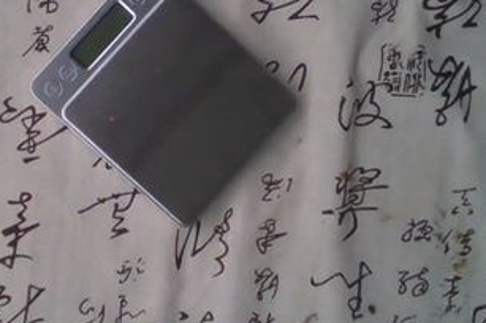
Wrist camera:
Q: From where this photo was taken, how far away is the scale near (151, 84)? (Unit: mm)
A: 410 millimetres.
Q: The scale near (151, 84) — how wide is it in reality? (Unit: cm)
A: 12.2 centimetres.
